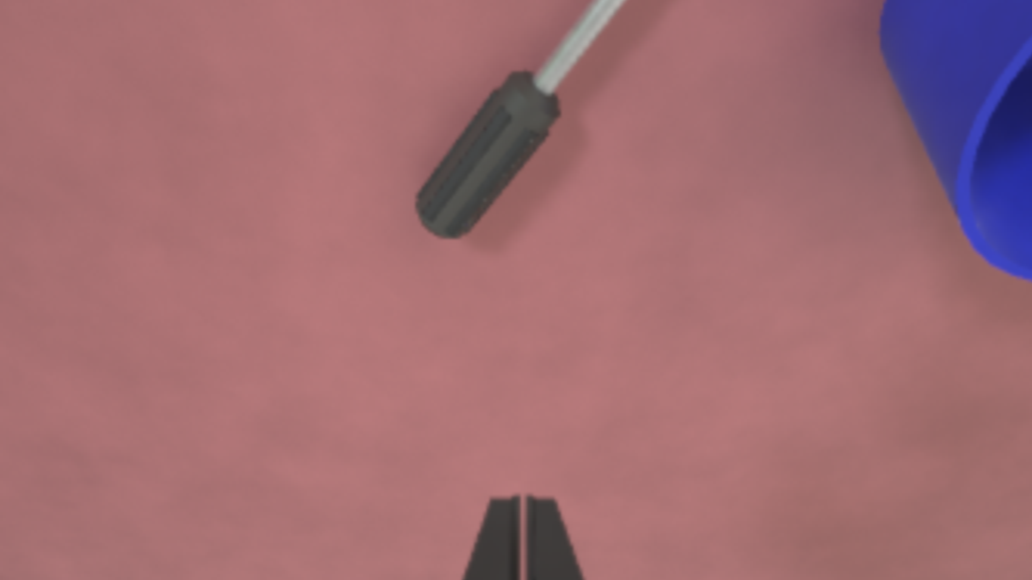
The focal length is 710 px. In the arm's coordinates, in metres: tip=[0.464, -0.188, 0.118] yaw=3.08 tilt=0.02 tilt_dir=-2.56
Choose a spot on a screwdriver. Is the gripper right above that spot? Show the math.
Screwdriver: pixel (525, 107)
Spot straight below the gripper: (512, 126)
Gap right in the image ≈ 0.005 m
Gap up in the image ≈ 0.006 m
Image right, in the arm's axes = (cos(yaw), sin(yaw)) = (cos(3.08), sin(3.08)) = (-0.998, 0.062)
Image up, in the arm's axes = (-sin(yaw), cos(yaw)) = (-0.062, -0.998)
Move = gap right · image right + gap up · image up = 0.005 · (-0.998, 0.062) + 0.006 · (-0.062, -0.998) = (-0.005, -0.006) m
Target = tip + move = (0.464, -0.188) + (-0.005, -0.006) = (0.459, -0.194) m
Distance to move = √((-0.005)² + (-0.006)²) = 0.008 m
Lined up (within 0.02 m)? 0.008 < 0.02, so yes
